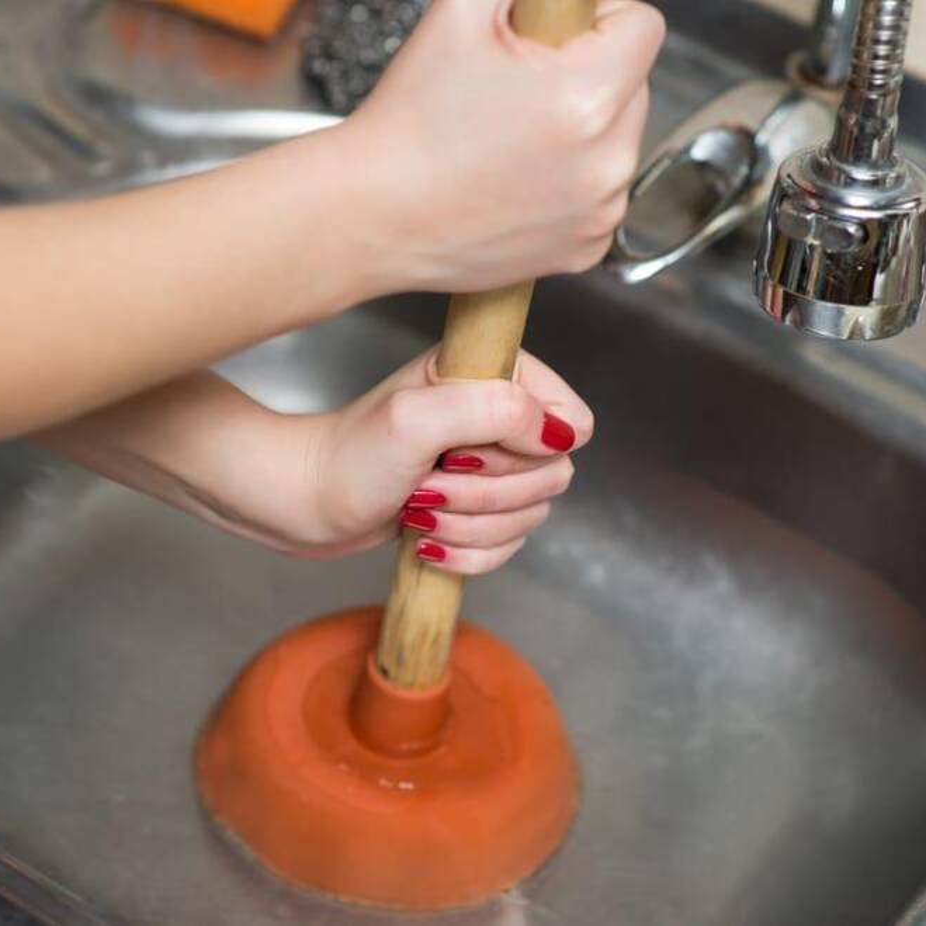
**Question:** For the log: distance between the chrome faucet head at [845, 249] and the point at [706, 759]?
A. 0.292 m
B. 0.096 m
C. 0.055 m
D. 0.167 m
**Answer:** A

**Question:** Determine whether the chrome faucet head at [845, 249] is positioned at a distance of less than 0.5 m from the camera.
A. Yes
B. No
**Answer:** B

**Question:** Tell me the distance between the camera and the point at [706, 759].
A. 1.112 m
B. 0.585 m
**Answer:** A

